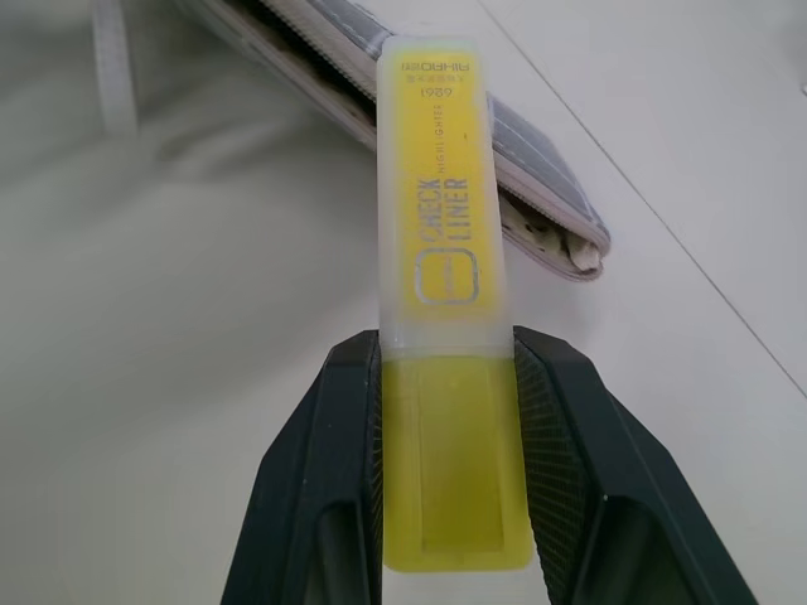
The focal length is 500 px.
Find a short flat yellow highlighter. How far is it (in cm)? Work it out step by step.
Pixel: (439, 240)
Opposite edges: (380, 305), (504, 301)
Span in the image = sqrt((504 - 380)**2 + (305 - 301)**2) = 124 px
Real span ~ 2.3 cm
Distance = focal length * real span / span in the image = 500 * 2.3 / 124 = 9.3 cm
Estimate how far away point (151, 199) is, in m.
0.16
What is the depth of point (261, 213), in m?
0.17
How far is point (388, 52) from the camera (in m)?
0.11
